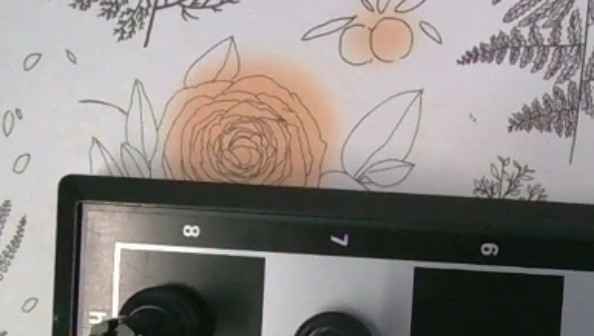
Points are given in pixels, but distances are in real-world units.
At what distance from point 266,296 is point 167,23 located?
0.07 m

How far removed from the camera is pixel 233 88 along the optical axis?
16.2 cm

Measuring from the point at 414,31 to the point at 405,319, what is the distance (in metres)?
0.07

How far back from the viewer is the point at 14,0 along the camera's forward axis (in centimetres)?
17.2

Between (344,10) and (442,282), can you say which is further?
(344,10)

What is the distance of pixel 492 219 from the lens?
13.5 cm

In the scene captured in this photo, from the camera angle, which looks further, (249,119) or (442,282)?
(249,119)

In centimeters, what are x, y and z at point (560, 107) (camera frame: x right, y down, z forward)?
(6.1, -1.4, 14.9)

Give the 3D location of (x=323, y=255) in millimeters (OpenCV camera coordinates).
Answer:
(6, 19, 140)

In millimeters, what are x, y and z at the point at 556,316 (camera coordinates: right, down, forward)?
(54, 31, 131)

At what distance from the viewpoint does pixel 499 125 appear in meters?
0.15

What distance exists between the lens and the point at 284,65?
16.0 cm

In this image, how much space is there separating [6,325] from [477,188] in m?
0.12

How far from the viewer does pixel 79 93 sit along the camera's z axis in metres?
0.17

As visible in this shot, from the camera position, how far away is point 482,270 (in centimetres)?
13.4

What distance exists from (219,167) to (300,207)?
0.094 feet

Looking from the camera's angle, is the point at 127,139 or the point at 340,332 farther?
the point at 127,139

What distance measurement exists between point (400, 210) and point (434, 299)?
2.0 cm

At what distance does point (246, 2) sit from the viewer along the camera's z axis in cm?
16.3

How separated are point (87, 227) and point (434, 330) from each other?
7.8cm

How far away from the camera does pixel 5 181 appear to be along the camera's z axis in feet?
0.56
